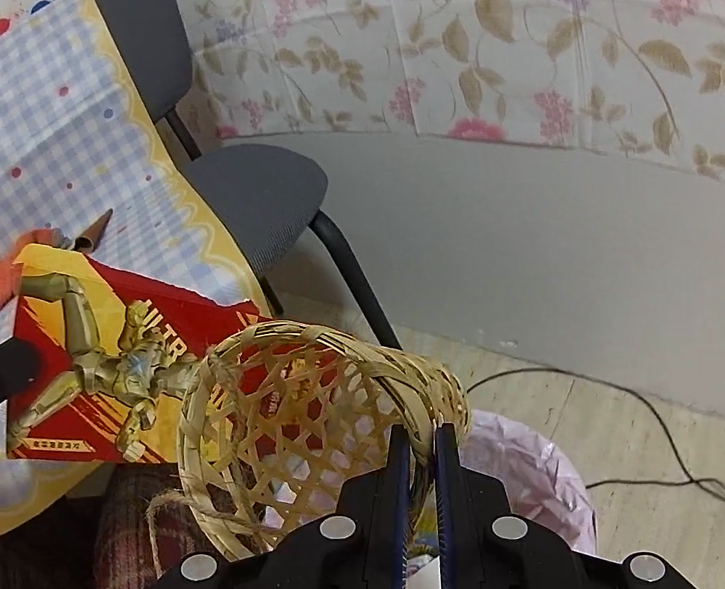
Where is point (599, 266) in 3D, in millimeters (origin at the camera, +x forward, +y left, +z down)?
(531, -311, -41)

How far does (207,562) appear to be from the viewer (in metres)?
0.07

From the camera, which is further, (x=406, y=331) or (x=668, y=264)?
(x=406, y=331)

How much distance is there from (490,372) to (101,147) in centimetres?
73.1

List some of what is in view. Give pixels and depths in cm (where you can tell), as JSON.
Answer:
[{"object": "woven basket", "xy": [314, 423]}, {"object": "pink-lined trash bin", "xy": [531, 488], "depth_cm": 35.2}, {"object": "red printed card", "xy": [125, 372]}]

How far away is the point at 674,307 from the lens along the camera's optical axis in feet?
1.61

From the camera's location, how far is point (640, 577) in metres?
0.05

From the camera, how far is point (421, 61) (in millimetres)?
490

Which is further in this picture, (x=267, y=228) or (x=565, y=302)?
(x=565, y=302)

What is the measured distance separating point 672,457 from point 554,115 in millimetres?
533

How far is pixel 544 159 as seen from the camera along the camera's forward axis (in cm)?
48.5

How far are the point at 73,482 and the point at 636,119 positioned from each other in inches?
24.77

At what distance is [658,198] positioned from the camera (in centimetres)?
42.1

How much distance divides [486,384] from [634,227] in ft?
1.26

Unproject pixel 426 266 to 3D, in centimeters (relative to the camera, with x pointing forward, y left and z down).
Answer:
(73.5, -10.6, -4.7)

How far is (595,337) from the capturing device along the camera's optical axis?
2.006 ft

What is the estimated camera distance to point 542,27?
1.242 feet

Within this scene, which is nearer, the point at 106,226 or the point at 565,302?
the point at 106,226
